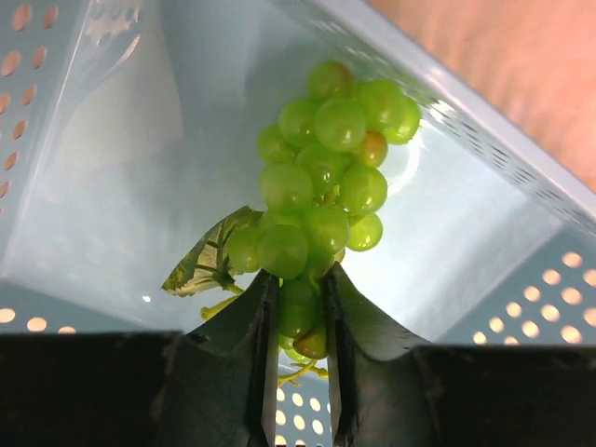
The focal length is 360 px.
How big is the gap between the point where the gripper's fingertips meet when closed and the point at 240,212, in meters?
0.04

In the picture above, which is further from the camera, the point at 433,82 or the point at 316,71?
the point at 316,71

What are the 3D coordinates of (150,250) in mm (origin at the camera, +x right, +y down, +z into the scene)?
(-82, 14, 194)

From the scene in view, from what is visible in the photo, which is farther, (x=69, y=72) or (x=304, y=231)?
(x=69, y=72)

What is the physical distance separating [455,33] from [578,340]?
16.4 cm

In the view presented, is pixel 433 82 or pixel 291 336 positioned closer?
pixel 433 82

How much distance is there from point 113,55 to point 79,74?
0.02 metres

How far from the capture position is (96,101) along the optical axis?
155 mm

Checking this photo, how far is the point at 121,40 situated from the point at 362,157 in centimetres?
10.7

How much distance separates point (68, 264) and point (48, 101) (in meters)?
0.09

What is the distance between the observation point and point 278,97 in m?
0.16

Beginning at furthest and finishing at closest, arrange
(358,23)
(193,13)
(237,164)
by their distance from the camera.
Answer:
(237,164) > (193,13) > (358,23)

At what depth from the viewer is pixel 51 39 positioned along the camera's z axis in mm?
140

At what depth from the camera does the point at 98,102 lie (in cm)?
15.5

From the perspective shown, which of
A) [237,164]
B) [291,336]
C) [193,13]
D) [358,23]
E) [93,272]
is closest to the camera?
[358,23]

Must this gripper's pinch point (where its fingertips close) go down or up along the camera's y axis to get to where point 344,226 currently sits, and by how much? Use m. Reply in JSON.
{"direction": "up", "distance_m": 0.018}

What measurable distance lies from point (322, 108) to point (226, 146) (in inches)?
2.34

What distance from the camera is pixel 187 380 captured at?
0.114ft

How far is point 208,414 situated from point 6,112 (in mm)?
160

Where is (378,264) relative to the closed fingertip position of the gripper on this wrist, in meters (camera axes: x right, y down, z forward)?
(0.045, 0.005, 0.071)

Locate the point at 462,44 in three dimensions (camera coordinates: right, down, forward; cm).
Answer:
(7.2, -8.1, 16.2)

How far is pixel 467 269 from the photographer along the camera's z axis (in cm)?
23.2

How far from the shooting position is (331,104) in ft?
0.42

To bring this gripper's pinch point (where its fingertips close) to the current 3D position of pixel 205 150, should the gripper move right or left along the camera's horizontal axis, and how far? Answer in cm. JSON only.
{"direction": "left", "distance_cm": 4.7}

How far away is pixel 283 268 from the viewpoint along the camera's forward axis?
0.12 metres

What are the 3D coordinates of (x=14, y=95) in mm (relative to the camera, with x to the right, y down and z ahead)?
(-114, -51, 143)

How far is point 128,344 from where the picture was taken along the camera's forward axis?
3.4 centimetres
